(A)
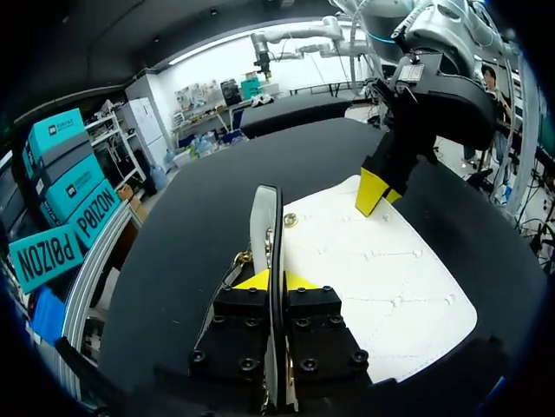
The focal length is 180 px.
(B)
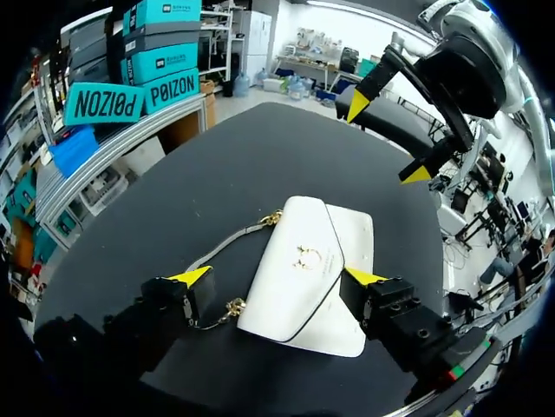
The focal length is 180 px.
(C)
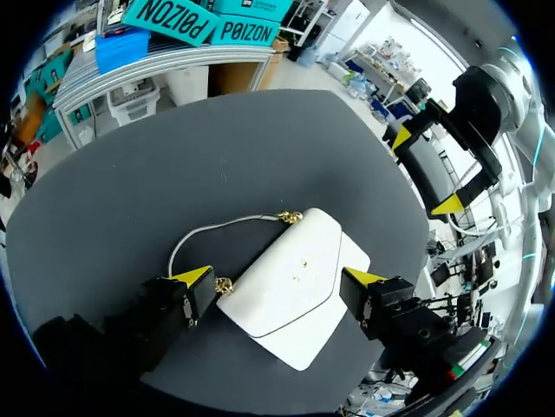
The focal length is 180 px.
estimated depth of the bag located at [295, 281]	20.8 centimetres
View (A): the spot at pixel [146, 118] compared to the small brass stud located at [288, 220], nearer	The small brass stud located at [288, 220]
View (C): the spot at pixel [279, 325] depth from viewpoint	17.8 centimetres
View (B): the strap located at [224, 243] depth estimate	25.9 centimetres
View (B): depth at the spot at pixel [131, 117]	49.4 centimetres
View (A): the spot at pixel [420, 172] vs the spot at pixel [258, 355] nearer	The spot at pixel [258, 355]
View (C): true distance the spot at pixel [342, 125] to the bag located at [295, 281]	50.7 centimetres
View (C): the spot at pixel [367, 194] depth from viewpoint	42.6 centimetres
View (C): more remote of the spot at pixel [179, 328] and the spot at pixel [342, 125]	The spot at pixel [342, 125]
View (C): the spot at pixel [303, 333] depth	18.2 centimetres
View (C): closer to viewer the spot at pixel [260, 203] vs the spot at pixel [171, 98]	The spot at pixel [260, 203]
